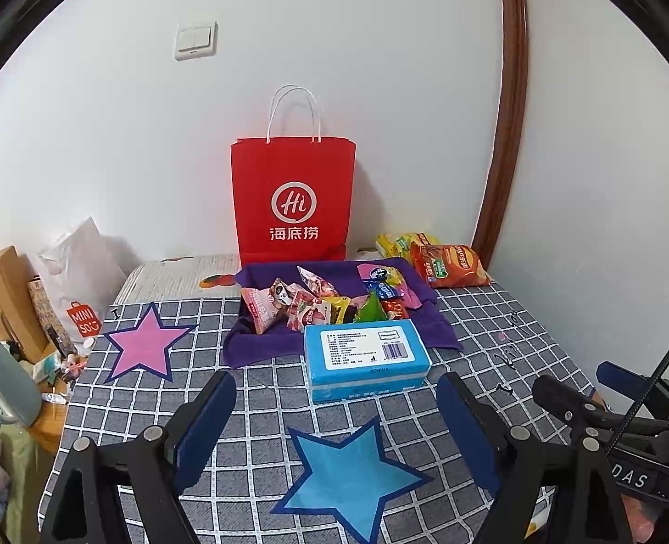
**Question:** Camera-to-spot at (390, 156) range? [cm] Return JSON.
**Answer:** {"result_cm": 63.6}

**Question:** Estimate how far from the lens the spot at (420, 221) is. [cm] Return JSON.
**Answer:** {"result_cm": 75.0}

**Question:** Determine whether the blue box near (367, 357) is located at a distance greater than 20 centimetres from the camera. Return JSON.
**Answer:** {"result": true}

**Question:** Which is further into the scene, the spot at (275, 121) or the spot at (340, 377)? Return JSON.
**Answer:** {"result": "spot at (275, 121)"}

**Question:** How far does the spot at (343, 171) lie from the point of view of this shot? [cm] Return JSON.
**Answer:** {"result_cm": 50.5}

**Question:** How much distance separates the camera from the spot at (352, 155)? [cm] Return JSON.
**Answer:** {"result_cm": 49.3}

